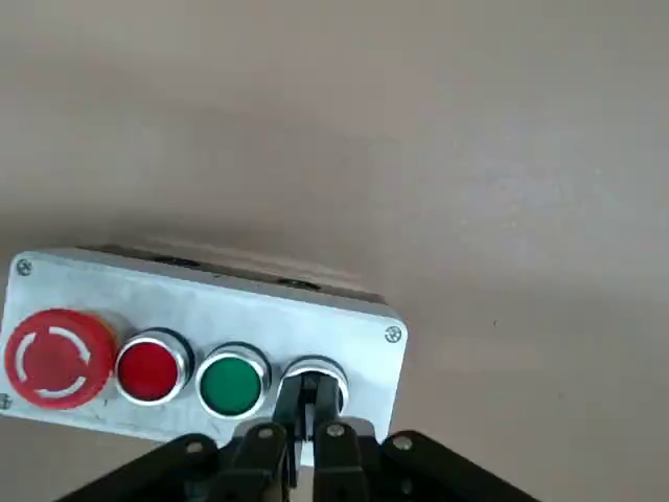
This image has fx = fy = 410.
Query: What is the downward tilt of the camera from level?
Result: 85°
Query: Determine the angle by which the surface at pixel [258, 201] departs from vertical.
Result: 90°
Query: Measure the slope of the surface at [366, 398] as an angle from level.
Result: 3°
